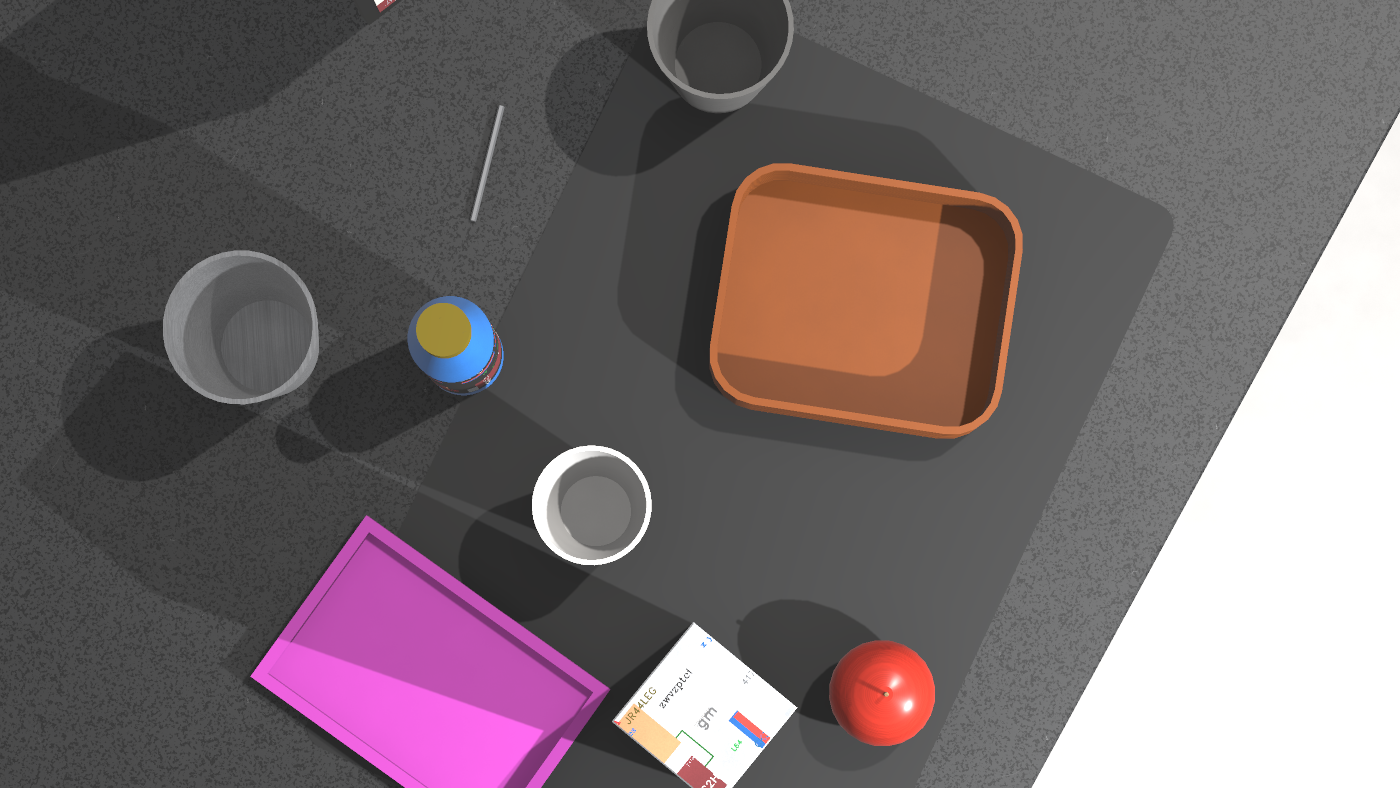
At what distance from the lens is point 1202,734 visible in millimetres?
2533

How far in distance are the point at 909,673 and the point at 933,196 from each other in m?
0.29

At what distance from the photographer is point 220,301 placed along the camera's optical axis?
169.6 cm

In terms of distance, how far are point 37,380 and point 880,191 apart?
52.4 cm

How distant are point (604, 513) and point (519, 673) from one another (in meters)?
0.11

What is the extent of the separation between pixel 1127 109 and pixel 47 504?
27.58 inches

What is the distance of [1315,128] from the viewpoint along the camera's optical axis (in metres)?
1.75

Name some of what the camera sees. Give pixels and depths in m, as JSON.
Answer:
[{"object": "box", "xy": [704, 712], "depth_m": 1.537}, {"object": "bottle", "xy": [455, 345], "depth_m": 1.584}]

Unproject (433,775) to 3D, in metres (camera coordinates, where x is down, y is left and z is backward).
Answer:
(0.229, 0.160, -1.710)

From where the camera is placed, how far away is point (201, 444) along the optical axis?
1.73 metres

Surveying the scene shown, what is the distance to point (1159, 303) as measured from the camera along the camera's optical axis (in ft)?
5.71

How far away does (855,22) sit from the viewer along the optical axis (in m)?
1.75

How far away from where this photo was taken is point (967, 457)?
173.1cm

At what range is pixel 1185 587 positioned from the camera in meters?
2.54

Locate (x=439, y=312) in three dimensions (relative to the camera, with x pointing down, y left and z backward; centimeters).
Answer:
(-4.5, 14.5, -158.6)
